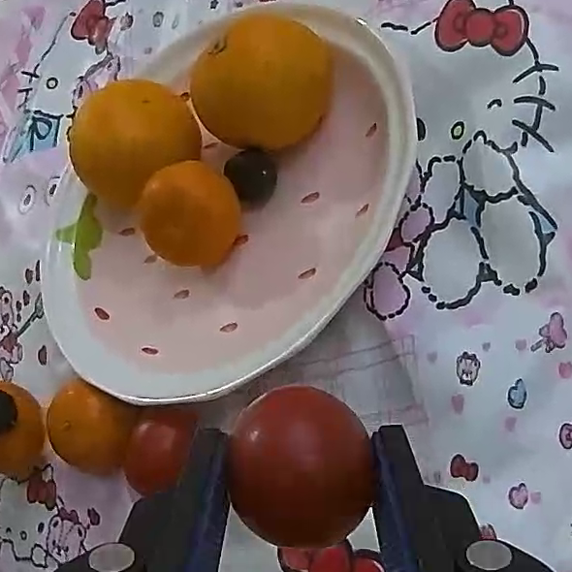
**Question:** Check whether the width of the larger red tomato at (301, 465) is under 41 millimeters. Reply YES or NO.
**Answer:** YES

**Question:** Ranking the larger red tomato at (301, 465) and the dark grape at (249, 174) by distance from the camera, which comes out farther?
**Answer:** the dark grape

**Question:** What's the as-the-crow-flies distance from the dark grape at (249, 174) to the larger red tomato at (301, 465)?
**Answer:** 172 millimeters

